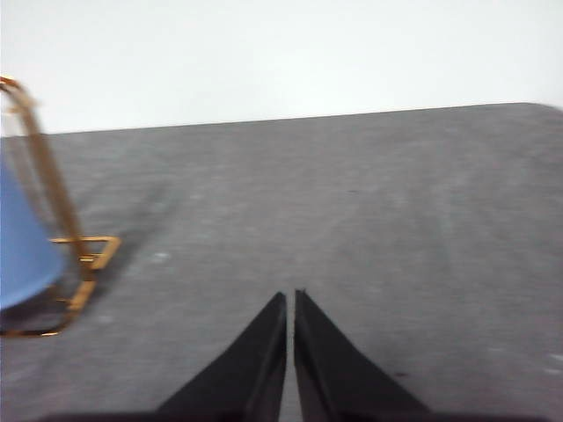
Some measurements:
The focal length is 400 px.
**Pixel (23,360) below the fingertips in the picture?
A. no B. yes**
B.

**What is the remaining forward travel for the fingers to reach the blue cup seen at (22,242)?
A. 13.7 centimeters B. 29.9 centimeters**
A.

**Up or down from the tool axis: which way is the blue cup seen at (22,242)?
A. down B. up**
A.

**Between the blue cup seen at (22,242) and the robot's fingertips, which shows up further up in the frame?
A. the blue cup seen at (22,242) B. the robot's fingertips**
A.

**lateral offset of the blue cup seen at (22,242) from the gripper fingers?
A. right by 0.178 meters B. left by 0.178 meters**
B.

